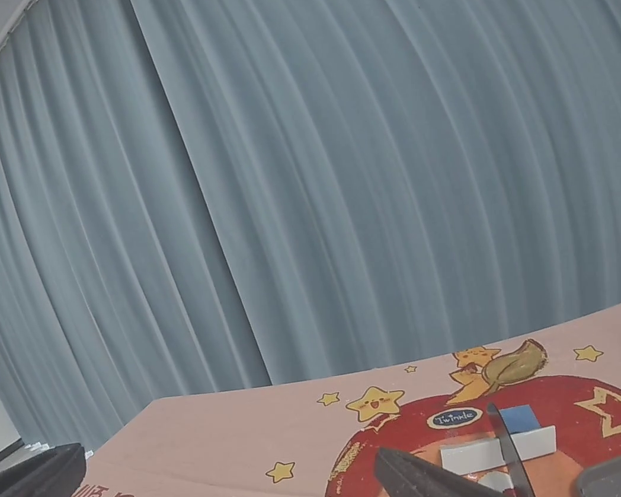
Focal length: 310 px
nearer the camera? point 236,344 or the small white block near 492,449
small white block near 492,449
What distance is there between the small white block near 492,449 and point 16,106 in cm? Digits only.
227.4
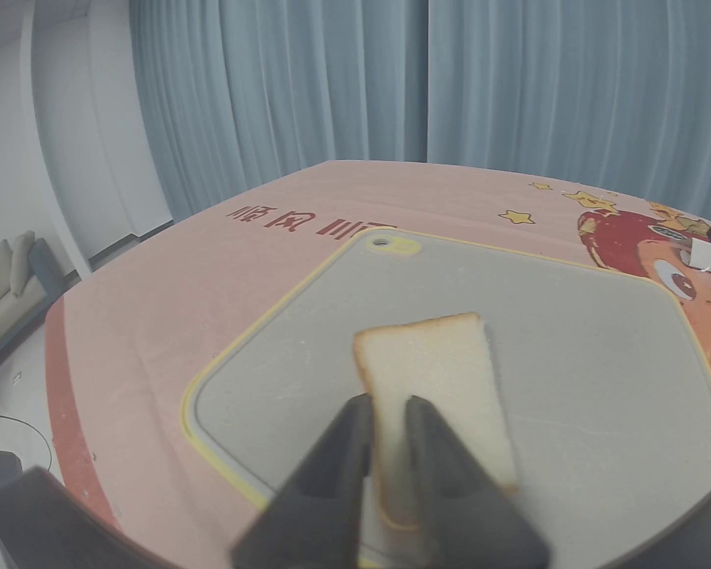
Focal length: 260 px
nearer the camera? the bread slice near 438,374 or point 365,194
bread slice near 438,374
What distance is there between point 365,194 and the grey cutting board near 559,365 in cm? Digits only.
28.9
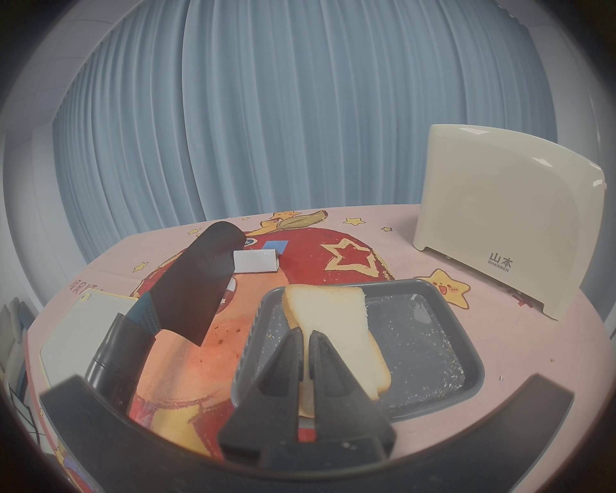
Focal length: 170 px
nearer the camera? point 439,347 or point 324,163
point 439,347
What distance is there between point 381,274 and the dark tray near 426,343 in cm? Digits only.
8.8
